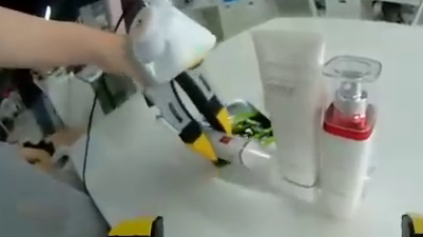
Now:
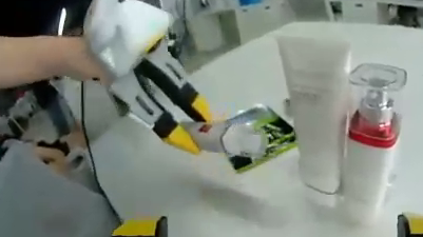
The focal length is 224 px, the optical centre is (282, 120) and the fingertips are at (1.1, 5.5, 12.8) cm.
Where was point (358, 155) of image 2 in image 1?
[333, 148]
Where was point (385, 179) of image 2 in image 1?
[362, 172]
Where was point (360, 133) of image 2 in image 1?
[335, 125]
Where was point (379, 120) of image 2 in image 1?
[353, 112]
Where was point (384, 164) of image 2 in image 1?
[360, 157]
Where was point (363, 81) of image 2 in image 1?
[336, 73]
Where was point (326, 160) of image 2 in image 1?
[302, 153]
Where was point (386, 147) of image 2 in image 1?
[362, 140]
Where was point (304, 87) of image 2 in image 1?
[279, 80]
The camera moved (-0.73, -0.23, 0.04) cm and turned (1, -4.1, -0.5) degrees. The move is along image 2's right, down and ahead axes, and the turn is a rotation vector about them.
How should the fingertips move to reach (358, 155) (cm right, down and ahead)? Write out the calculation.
Match in image 1: (333, 148)
Lens distortion: small
Without the rotation = (333, 148) rotated by (-1, 4.1, 0.5) degrees = (350, 153)
Disparity in x = 350 - 358 = -8 px, too small to triangulate
Estimated depth ≈ 16.4 cm
Right of the camera ≈ 5.8 cm
Down from the camera ≈ 2.7 cm
Offset = (right, down, depth) - fingertips = (5.8, 2.7, 16.4) - (1.1, 5.5, 12.8) = (4.7, -2.8, 3.6) cm
Between the fingers? no
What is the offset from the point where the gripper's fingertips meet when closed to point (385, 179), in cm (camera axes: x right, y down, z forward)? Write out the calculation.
Match in image 1: (362, 172)
Lens distortion: too large to triangulate
Estimated depth ≈ 17.0 cm
Right of the camera ≈ 8.7 cm
Down from the camera ≈ 5.0 cm
Offset = (right, down, depth) - fingertips = (8.7, 5.0, 17.0) - (1.1, 5.5, 12.8) = (7.6, -0.5, 4.2) cm
Between the fingers? no
